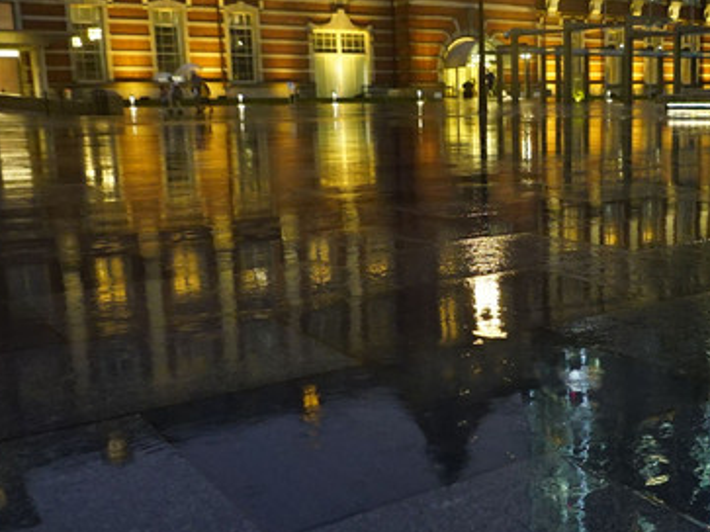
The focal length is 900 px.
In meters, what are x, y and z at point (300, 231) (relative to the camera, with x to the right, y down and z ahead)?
(-0.36, -0.25, 6.89)

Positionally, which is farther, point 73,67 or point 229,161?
point 73,67

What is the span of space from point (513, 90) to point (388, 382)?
34.8m

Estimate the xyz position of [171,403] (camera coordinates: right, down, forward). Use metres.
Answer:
(-0.62, 0.49, 3.41)

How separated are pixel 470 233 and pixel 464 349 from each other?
2.82 metres

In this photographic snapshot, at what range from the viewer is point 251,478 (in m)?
2.72

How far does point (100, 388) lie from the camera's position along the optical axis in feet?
11.9

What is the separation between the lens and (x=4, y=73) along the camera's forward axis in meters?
38.4

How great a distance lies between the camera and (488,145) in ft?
49.9

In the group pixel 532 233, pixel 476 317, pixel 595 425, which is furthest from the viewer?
pixel 532 233

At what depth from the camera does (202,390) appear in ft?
11.6

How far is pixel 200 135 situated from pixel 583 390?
1692cm

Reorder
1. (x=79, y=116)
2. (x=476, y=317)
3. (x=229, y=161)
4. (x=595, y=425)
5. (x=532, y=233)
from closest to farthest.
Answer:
(x=595, y=425) → (x=476, y=317) → (x=532, y=233) → (x=229, y=161) → (x=79, y=116)

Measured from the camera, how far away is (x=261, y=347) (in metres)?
4.04

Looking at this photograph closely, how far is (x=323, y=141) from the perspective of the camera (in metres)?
17.0

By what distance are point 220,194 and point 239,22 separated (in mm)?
34754

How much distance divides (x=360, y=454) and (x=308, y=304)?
1.96 m

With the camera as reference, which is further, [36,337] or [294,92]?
[294,92]

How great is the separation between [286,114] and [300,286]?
26.6 m

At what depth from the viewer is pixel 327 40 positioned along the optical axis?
43.9m

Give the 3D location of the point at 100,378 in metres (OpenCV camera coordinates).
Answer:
(-0.93, 0.43, 3.76)

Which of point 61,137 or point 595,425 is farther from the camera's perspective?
point 61,137

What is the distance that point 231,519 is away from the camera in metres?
2.48
